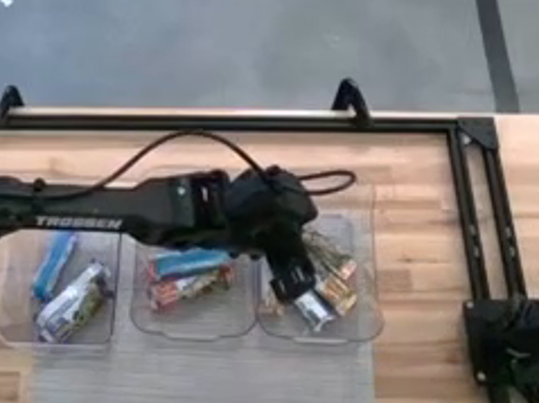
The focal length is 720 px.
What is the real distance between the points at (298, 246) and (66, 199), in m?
0.318
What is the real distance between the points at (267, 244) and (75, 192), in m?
0.259
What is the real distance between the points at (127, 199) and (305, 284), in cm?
24.7
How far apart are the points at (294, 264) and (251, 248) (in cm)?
5.6
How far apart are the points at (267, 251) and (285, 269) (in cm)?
3.3
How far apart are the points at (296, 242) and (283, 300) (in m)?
0.080
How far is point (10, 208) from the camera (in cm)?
71.6
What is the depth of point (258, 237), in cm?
86.1
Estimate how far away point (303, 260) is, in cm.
87.6
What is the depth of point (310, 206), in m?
0.849
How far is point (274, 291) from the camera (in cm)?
89.0
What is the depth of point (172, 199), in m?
0.779
